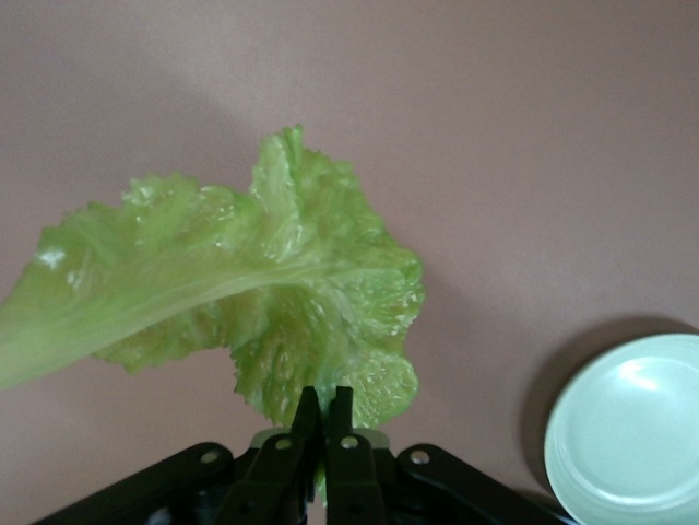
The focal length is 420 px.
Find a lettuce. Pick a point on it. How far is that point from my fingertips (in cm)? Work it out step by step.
Where the fingertips would meet: pixel (326, 427), depth ≈ 16.4 cm
Lettuce: pixel (274, 295), depth ≈ 15.7 cm
Ahead = object depth − fingertip depth = 15.7 − 16.4 = -0.7 cm
Right of the fingertips ≈ -1.9 cm
Down from the fingertips ≈ -5.2 cm
Straight-line distance = √(ahead² + right² + down²) = √((-0.7)² + (-1.9)² + (-5.2)²) = 5.6 cm
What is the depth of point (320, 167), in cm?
16.4
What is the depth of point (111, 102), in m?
0.340
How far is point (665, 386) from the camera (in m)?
0.361
